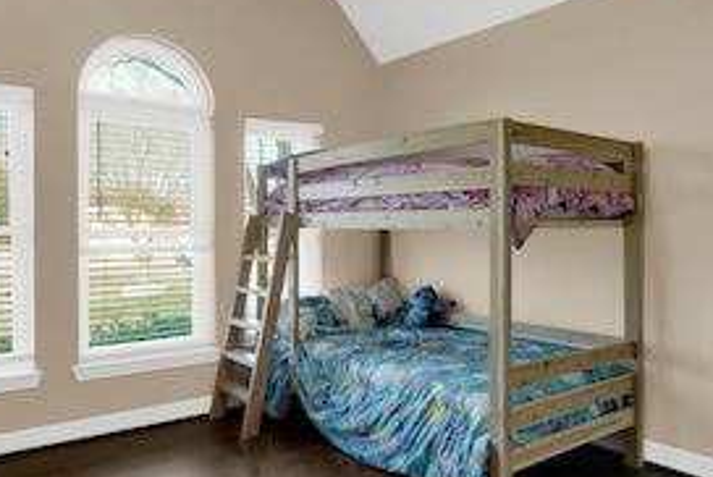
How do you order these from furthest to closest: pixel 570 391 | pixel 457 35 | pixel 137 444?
pixel 457 35, pixel 137 444, pixel 570 391

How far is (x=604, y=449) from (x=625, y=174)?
1.51m

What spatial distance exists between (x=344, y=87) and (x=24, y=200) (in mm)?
2359

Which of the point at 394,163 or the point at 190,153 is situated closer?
the point at 394,163

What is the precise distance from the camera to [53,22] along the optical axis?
3.61 metres

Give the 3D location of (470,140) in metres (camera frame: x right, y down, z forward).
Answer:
(0.51, -0.44, 2.79)

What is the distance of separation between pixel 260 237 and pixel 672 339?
2.54 m

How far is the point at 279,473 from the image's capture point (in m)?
3.25

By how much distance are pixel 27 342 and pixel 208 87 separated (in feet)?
6.06

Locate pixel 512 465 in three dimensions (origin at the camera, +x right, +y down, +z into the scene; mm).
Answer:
(664, 949, 2672)

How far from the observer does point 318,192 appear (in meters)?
3.74

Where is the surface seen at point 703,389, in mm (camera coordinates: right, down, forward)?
(1710, 734, 3066)

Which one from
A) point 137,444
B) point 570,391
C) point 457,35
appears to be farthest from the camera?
point 457,35

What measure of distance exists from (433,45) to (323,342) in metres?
2.30

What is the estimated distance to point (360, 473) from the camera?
10.7ft

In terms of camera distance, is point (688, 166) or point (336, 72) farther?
point (336, 72)

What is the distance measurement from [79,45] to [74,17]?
161 mm

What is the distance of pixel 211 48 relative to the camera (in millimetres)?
4143

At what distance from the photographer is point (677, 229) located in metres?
3.17

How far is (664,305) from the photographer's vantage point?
3216mm

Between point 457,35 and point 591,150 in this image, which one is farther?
point 457,35

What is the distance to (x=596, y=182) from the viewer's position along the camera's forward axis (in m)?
3.05

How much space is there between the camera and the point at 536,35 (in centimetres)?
391
